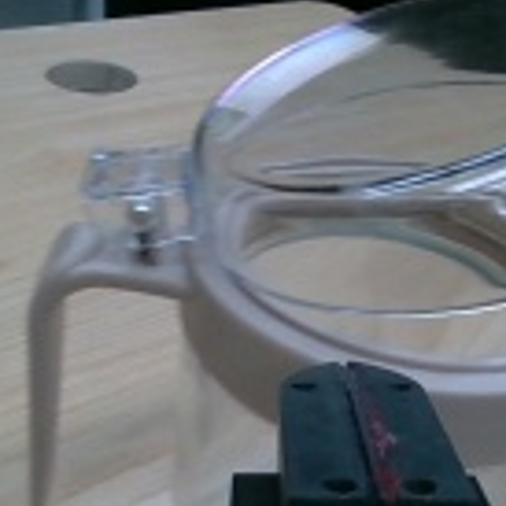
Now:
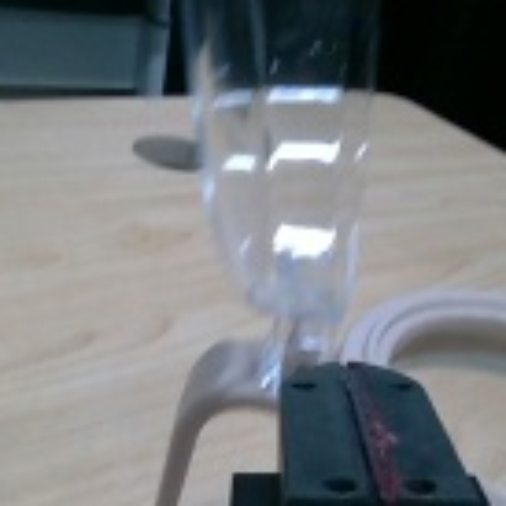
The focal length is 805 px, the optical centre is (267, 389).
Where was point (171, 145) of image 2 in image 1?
[88, 70]
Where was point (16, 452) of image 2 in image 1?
out of view
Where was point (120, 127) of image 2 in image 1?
[34, 56]
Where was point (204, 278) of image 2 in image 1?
hidden
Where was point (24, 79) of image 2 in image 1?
out of view
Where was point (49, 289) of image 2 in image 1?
out of view
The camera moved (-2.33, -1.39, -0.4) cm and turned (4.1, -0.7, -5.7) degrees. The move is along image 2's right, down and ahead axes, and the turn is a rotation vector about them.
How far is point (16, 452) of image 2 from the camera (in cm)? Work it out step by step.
Same point in image 1: out of view, so can't triangulate
Depth by eye ~ 24.3 cm
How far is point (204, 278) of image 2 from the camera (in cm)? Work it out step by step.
Same point in image 1: hidden, so can't triangulate
Depth by eye ~ 35.0 cm
